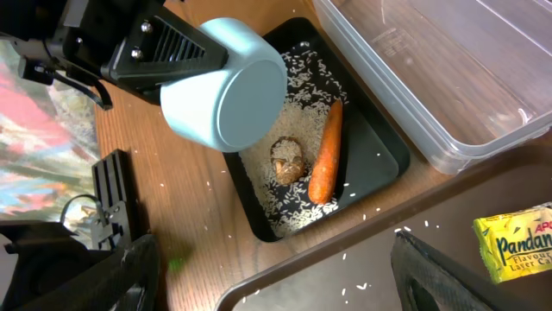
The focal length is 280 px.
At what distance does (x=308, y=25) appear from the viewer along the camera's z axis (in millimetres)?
410

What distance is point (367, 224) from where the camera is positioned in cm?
30.4

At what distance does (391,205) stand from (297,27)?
283 millimetres

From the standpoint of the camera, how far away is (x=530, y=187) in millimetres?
264

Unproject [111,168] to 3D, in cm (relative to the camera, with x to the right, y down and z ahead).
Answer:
(-26.7, 2.3, 46.0)

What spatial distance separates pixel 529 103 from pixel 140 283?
379mm

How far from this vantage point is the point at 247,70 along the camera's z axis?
0.210 m

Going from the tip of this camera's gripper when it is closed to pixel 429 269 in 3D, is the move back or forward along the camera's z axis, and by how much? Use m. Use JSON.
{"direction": "back", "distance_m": 0.023}

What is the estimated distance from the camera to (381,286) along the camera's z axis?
280mm

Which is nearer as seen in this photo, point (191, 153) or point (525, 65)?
point (525, 65)

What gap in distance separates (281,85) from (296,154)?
112 mm

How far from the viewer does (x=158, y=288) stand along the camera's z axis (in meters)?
0.373

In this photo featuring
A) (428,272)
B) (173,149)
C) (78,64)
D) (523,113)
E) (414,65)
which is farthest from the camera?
(173,149)

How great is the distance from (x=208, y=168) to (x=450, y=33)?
1.193 ft

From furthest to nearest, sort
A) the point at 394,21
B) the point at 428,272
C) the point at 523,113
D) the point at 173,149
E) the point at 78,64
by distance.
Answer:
the point at 173,149
the point at 394,21
the point at 523,113
the point at 78,64
the point at 428,272

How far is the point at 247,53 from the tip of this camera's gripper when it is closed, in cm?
16.1

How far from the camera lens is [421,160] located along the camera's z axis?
0.308 m

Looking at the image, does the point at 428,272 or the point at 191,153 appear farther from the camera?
the point at 191,153

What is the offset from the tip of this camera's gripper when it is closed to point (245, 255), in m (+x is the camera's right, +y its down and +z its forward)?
(-0.034, 0.089, 0.249)

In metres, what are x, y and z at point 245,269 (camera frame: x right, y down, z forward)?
(-0.034, 0.139, 0.339)

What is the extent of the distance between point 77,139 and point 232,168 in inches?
30.63

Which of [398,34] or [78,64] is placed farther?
[398,34]

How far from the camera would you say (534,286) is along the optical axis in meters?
0.240

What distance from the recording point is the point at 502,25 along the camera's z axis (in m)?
0.270

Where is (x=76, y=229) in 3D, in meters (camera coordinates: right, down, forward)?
(-0.289, 0.110, 0.406)

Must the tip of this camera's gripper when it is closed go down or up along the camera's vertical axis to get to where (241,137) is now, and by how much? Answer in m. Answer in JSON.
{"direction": "up", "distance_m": 0.049}

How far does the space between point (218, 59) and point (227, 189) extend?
224 mm
